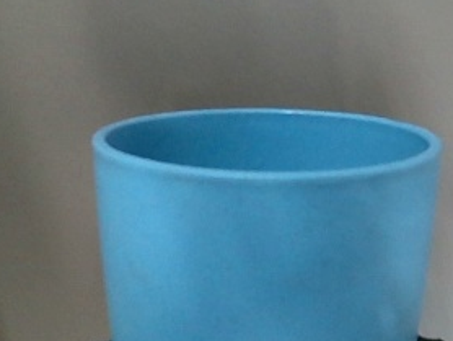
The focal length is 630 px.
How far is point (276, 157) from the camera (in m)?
0.197
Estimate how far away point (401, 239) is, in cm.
14.1
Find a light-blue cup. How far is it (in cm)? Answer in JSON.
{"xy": [266, 234], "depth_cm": 12.4}
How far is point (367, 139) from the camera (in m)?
0.185
